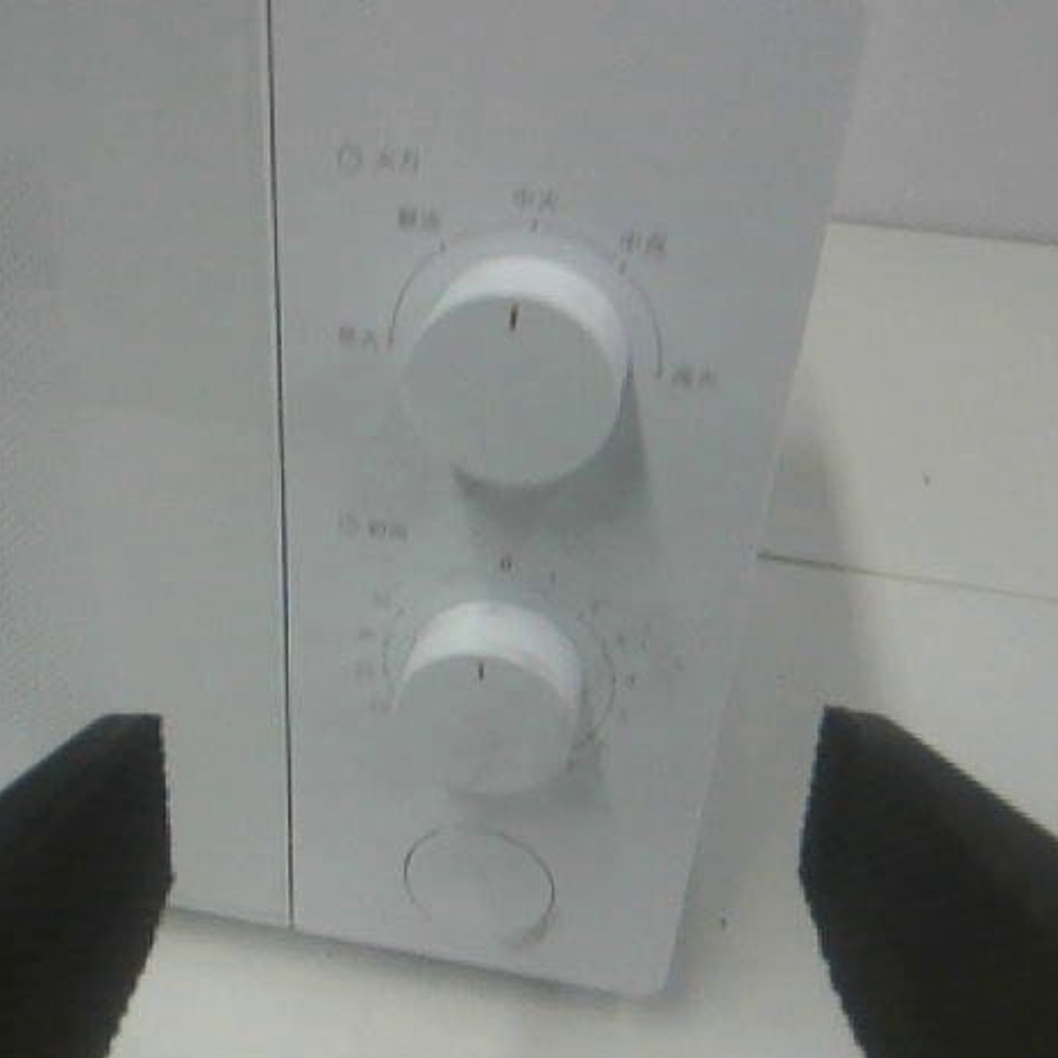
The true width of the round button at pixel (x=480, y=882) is 3.7 cm.
